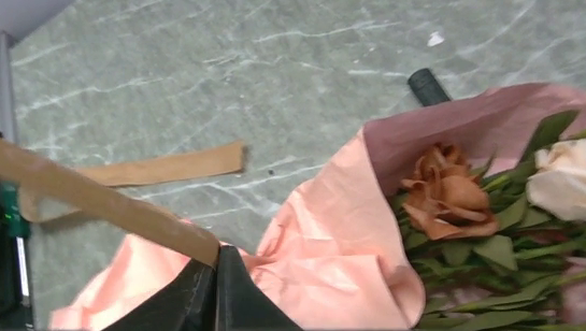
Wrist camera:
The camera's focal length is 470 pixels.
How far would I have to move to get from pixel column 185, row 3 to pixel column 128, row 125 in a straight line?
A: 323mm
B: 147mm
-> B
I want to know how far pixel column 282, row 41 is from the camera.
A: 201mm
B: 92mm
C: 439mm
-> C
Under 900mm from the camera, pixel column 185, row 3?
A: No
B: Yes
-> B
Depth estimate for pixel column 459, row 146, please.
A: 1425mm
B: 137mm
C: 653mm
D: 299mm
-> D
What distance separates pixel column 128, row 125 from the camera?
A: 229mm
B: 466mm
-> B
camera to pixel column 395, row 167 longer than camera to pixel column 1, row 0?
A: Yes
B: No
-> B
